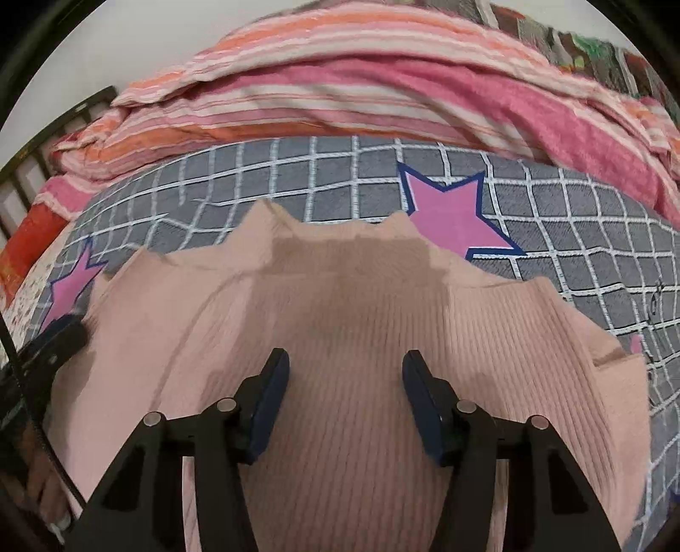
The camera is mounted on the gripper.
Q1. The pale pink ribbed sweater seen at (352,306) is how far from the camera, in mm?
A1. 142 millimetres

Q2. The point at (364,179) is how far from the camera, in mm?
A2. 220 millimetres

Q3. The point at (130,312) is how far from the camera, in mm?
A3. 137 millimetres

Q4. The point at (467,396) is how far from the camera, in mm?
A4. 102 millimetres

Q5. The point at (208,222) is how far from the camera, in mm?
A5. 239 millimetres

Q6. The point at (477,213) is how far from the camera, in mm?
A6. 197 millimetres

